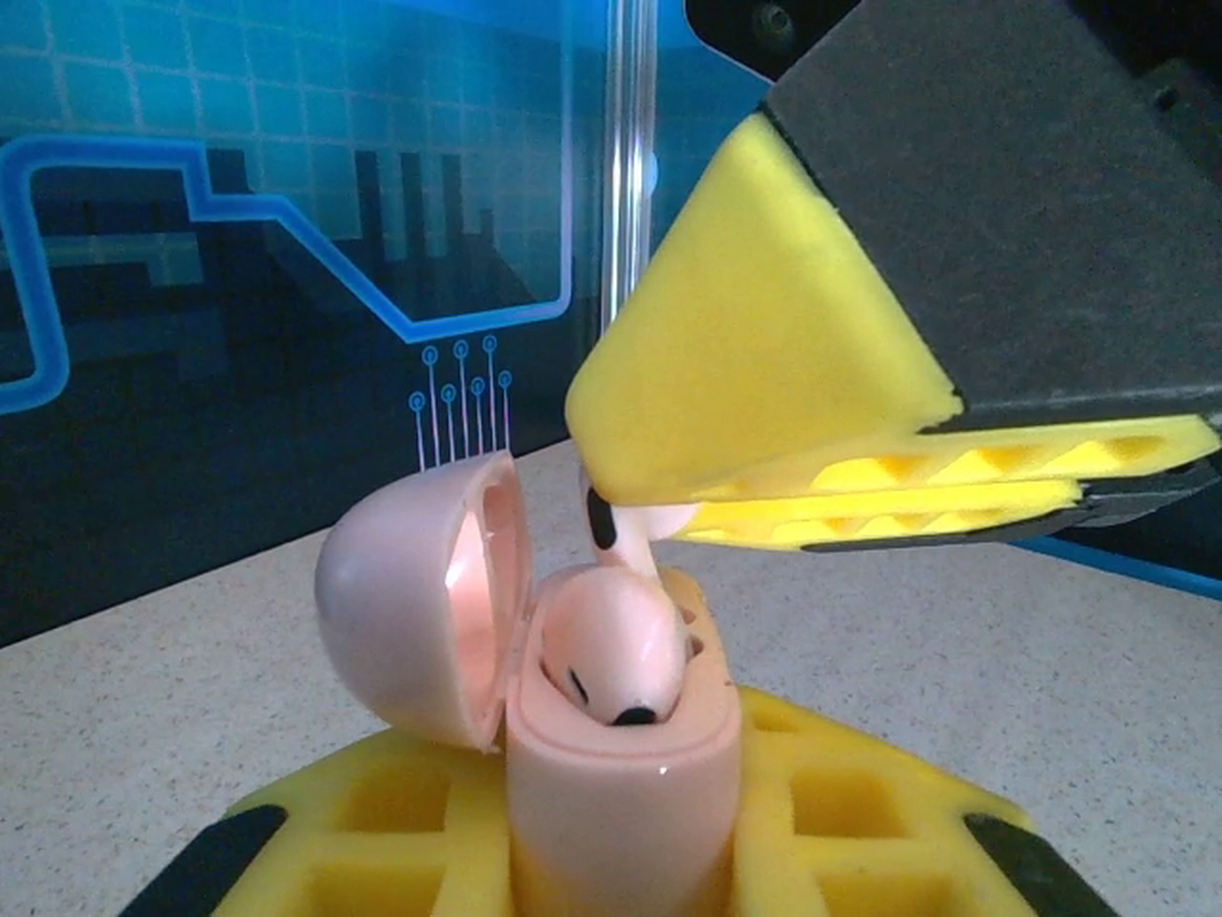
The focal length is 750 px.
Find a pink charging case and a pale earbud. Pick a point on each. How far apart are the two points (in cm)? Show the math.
Pink charging case: at (621, 765), depth: about 5.4 cm
Pale earbud: at (621, 650), depth: about 6.0 cm
Gap across the image: about 0.7 cm
Depth gap = 6.0 - 5.4 = 0.6 cm
Straight-line distance = sqrt(gap across the image^2 + depth gap^2) = sqrt(0.7^2 + 0.6^2) = 0.9 cm
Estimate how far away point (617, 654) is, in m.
0.060
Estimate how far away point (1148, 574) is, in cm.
59.0
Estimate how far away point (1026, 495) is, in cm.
9.4
